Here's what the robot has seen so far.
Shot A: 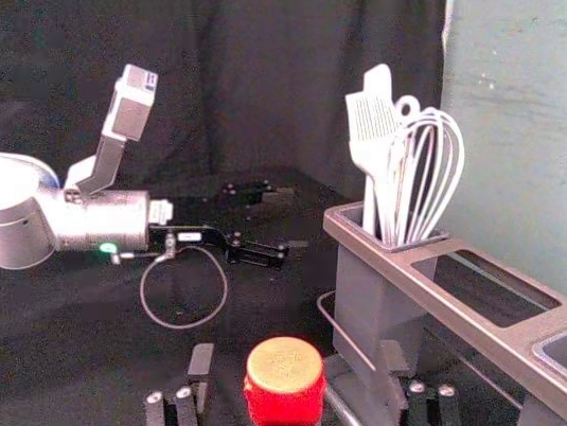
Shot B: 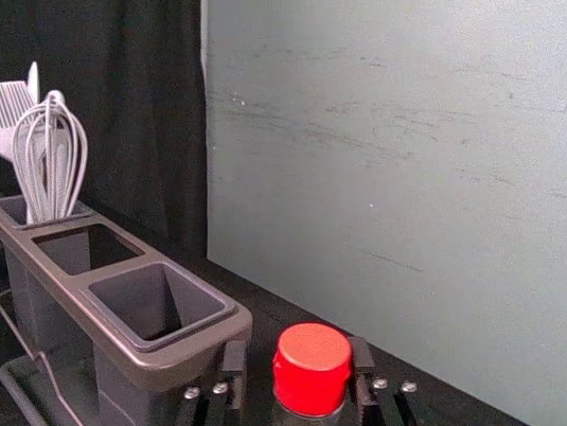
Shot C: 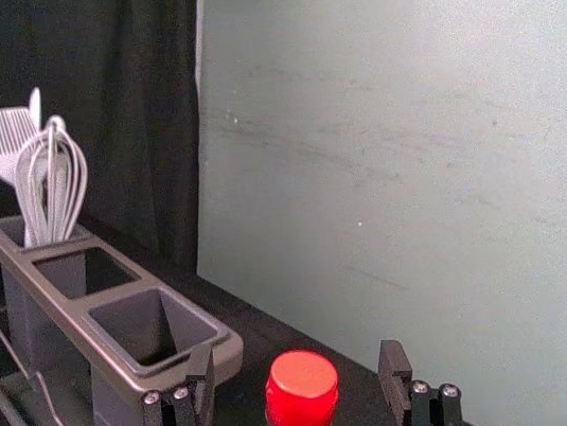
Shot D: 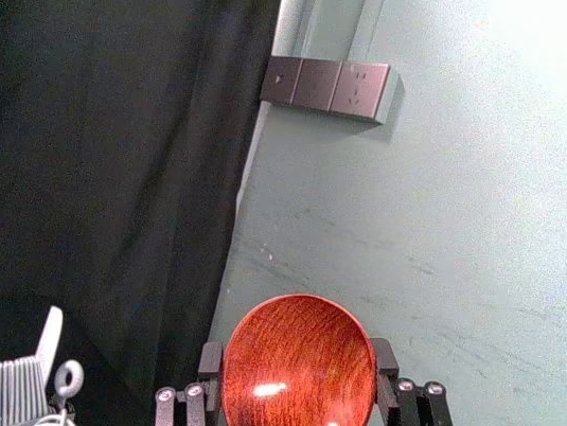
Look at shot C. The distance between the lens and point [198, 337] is 221 millimeters.
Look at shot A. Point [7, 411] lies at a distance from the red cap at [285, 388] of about 300 millimeters.
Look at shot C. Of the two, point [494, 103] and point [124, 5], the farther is point [124, 5].
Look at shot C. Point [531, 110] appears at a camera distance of 571 millimeters.
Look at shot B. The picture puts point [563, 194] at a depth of 567 millimeters.
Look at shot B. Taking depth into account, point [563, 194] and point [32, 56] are 903 millimeters apart.
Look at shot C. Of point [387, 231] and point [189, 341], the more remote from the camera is point [387, 231].
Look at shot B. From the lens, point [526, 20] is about 543 millimeters away.
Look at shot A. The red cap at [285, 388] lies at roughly 148 millimeters from the camera.
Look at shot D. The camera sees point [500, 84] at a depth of 580 millimeters.
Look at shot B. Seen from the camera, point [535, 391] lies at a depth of 656 millimeters.
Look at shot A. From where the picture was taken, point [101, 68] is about 694 millimeters away.
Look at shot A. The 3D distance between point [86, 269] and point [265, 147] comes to 478 millimeters.
